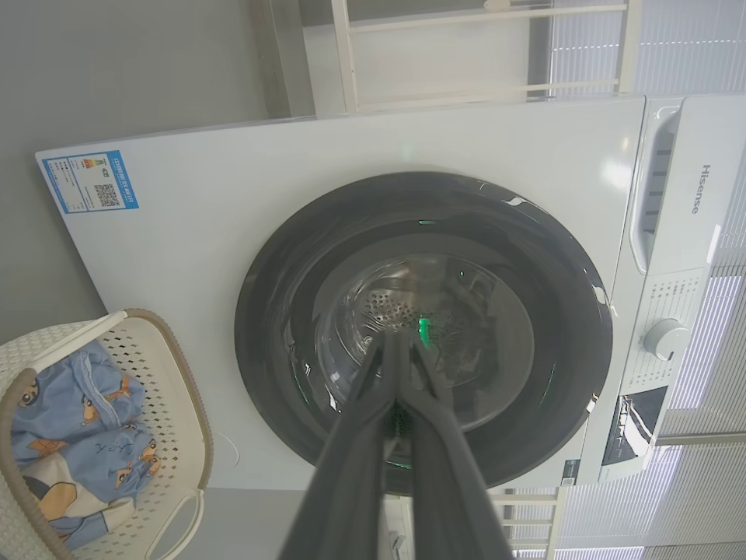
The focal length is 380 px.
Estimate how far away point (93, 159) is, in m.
0.421
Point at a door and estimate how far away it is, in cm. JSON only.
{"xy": [531, 232], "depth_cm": 39.4}
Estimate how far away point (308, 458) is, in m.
0.543
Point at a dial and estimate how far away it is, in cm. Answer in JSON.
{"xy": [665, 339], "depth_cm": 46.5}
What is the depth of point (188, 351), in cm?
53.3
